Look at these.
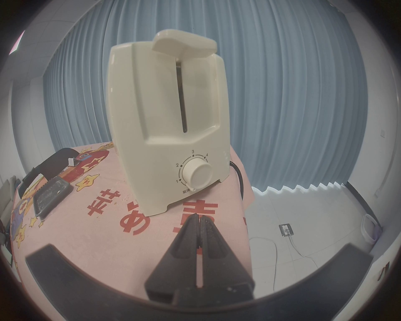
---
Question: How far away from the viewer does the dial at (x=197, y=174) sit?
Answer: Approximately 10.0 centimeters

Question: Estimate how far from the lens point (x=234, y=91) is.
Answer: Approximately 69.5 centimeters

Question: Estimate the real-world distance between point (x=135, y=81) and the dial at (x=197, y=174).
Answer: Approximately 9.2 centimeters

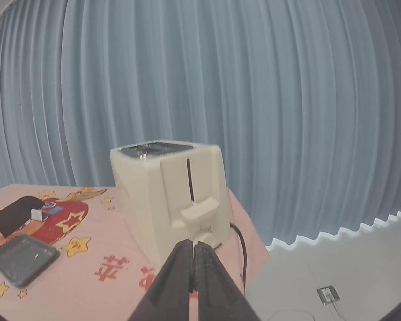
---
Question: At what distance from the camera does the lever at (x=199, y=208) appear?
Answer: Approximately 20.3 centimeters

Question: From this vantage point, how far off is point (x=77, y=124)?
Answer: Approximately 100.1 centimeters

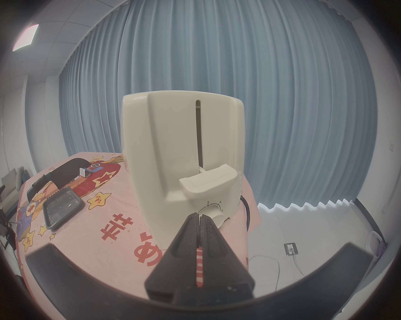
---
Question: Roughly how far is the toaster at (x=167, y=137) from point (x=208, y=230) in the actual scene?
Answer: Approximately 7.2 centimeters

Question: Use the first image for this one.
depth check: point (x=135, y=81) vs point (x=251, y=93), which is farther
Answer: Point (x=251, y=93)

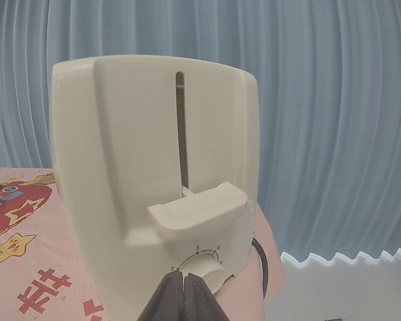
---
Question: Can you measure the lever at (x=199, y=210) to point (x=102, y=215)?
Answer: Approximately 4.6 centimeters

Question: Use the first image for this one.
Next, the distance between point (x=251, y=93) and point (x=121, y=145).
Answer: Approximately 89.8 centimeters

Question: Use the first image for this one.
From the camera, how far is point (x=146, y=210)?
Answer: Approximately 10.1 centimeters

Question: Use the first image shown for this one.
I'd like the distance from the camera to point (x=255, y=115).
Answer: Approximately 76.0 centimeters

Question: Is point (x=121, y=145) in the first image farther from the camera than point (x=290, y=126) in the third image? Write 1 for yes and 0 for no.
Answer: 0

